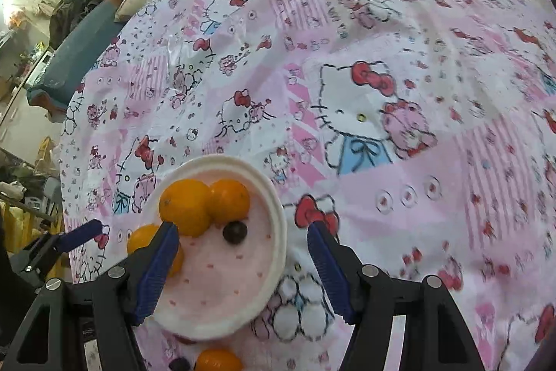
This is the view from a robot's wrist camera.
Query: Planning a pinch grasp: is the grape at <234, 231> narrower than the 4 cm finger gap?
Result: Yep
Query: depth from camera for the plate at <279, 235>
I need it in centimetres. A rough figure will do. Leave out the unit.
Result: 19
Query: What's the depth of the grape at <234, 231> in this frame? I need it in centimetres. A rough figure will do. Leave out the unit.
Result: 23
